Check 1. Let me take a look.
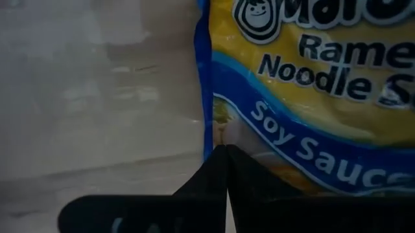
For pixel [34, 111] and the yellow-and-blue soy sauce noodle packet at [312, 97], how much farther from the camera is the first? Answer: about 1.0 inches
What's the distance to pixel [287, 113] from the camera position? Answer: about 3.8 inches
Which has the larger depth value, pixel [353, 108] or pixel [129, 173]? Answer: pixel [129, 173]
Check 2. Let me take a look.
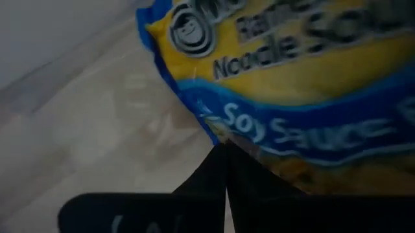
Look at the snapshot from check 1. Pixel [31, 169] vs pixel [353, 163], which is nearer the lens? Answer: pixel [353, 163]
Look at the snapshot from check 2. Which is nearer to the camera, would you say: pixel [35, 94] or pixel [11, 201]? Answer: pixel [35, 94]
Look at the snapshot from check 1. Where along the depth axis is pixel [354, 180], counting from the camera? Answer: about 3.5 inches
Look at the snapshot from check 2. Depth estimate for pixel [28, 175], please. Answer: about 5.3 inches
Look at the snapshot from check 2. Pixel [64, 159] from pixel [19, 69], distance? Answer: about 2.3 inches
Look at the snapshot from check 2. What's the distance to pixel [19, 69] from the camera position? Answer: about 4.5 inches
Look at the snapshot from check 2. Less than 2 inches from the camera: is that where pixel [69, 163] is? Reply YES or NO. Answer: NO
